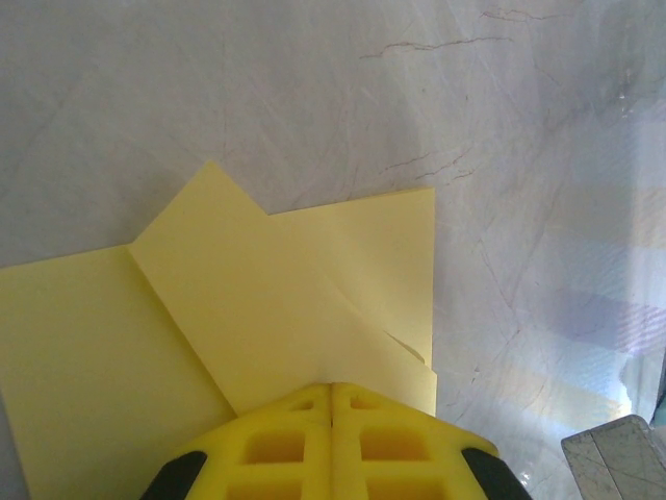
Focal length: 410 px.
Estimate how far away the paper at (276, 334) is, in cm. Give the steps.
Physical size ≈ 3.1 cm
Endpoints: (222, 391), (329, 279)
Apparent size = √((329 - 222)² + (391 - 279)²) = 155 px
Depth = focal length × physical size / apparent size = 410 × 3.1 / 155 = 8.2 cm
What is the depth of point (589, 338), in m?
0.250
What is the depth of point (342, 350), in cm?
9.4
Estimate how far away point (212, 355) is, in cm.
7.2
